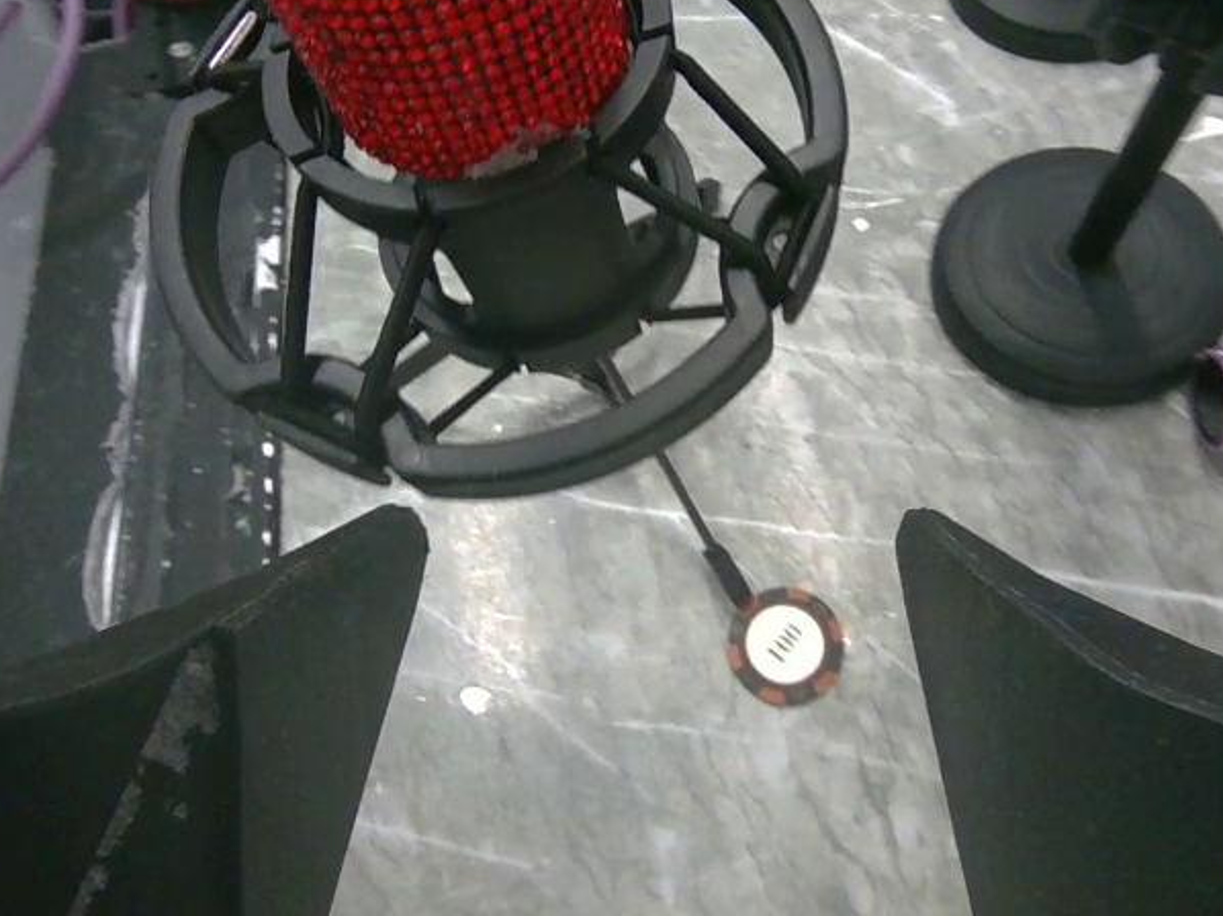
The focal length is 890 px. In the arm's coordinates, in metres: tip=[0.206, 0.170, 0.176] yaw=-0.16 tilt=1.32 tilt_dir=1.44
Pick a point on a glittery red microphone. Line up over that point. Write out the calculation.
Glittery red microphone: at (457, 31)
Going straight down, the gripper lands at: (652, 532)
Offset right in the image ≈ -0.008 m
Offset up in the image ≈ 0.024 m
Image right, in the arm's axes = (cos(yaw), sin(yaw)) = (cos(-0.16), sin(-0.16)) = (0.987, -0.159)
Image up, in the arm's axes = (-sin(yaw), cos(yaw)) = (0.159, 0.987)
Move = offset right × image right + offset up × image up = -0.008 × (0.987, -0.159) + 0.024 × (0.159, 0.987) = (-0.004, 0.025) m
Target = tip + move = (0.206, 0.170) + (-0.004, 0.025) = (0.202, 0.195) m
Distance to move = √((-0.004)² + 0.025²) = 0.025 m
Lined up before the move (within 0.02 m)? 0.025 ≥ 0.02, so no
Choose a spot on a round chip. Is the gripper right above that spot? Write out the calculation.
Round chip: at (788, 634)
Going straight down, the gripper lands at: (652, 532)
Offset right in the image ≈ 0.022 m
Offset up in the image ≈ 0.020 m, ignoring height (the point only appears below the landing spot because of the viewpoint)
Image right, in the arm's axes = (cos(yaw), sin(yaw)) = (cos(-0.16), sin(-0.16)) = (0.987, -0.159)
Image up, in the arm's axes = (-sin(yaw), cos(yaw)) = (0.159, 0.987)
Move = offset right × image right + offset up × image up = 0.022 × (0.987, -0.159) + 0.020 × (0.159, 0.987) = (0.025, 0.016) m
Target = tip + move = (0.206, 0.170) + (0.025, 0.016) = (0.231, 0.186) m
Distance to move = √(0.025² + 0.016²) = 0.030 m
Lined up (within 0.02 m)? 0.030 ≥ 0.02, so no
